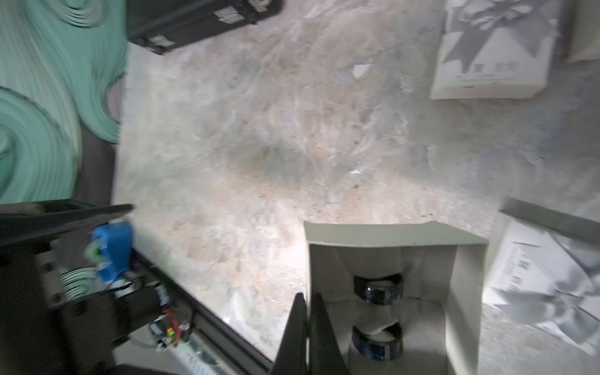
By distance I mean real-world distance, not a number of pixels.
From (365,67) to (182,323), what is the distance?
501mm

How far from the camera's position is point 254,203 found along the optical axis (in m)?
0.326

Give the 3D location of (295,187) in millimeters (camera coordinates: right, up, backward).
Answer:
(-13, -2, -293)

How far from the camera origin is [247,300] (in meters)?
0.334

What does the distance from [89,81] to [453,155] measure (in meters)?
0.740

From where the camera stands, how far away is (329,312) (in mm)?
100

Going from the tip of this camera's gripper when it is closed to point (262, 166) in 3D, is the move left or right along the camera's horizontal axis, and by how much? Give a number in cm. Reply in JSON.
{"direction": "left", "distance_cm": 6.5}

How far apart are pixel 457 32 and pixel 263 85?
0.775 feet

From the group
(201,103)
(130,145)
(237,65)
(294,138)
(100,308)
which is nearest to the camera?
(100,308)

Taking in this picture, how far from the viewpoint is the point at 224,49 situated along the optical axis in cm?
35.4

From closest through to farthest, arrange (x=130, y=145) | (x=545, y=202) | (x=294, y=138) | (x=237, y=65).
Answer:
(x=545, y=202) < (x=294, y=138) < (x=237, y=65) < (x=130, y=145)

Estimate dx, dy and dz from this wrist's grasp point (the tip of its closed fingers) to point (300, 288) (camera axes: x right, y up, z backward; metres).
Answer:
(-0.007, -0.081, -0.195)

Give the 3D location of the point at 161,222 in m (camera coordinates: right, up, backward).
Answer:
(-0.299, -0.071, -0.439)

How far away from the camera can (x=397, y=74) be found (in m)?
0.235

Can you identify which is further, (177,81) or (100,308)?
(177,81)

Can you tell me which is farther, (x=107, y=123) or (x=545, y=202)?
(x=107, y=123)

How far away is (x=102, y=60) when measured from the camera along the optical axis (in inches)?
19.70

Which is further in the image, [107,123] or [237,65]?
[107,123]

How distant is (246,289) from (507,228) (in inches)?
13.01

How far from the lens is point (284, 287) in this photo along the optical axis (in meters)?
0.302

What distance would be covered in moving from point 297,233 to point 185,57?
378mm

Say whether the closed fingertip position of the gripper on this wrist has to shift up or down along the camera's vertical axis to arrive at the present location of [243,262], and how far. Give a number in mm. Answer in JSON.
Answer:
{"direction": "down", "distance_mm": 65}

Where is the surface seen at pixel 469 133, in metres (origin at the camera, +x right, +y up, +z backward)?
(0.160, 0.047, -0.206)

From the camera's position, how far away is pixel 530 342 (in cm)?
18.9

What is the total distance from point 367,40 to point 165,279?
0.528 m

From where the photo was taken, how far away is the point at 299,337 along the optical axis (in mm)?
68

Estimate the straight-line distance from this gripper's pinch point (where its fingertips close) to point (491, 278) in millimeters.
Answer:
184
